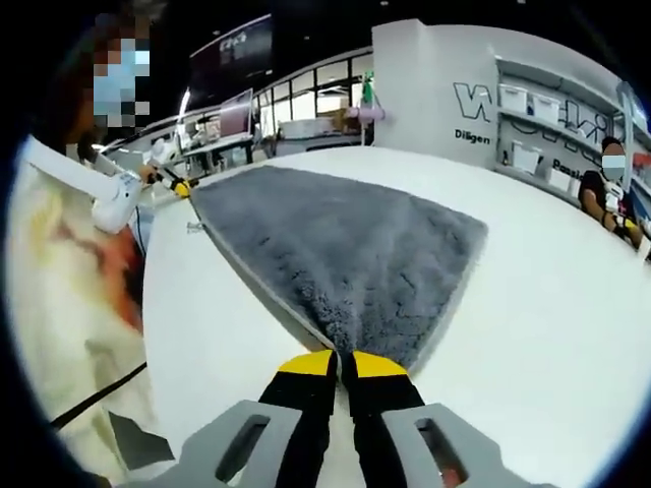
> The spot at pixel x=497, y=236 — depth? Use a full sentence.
From where the picture was taken, the spot at pixel x=497, y=236 is about 258 millimeters away.
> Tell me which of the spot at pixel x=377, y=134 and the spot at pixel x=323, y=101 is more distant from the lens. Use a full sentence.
Of the spot at pixel x=377, y=134 and the spot at pixel x=323, y=101, the more remote from the camera is the spot at pixel x=323, y=101.
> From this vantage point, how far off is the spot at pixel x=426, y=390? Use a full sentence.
The spot at pixel x=426, y=390 appears at a camera distance of 105 millimeters.
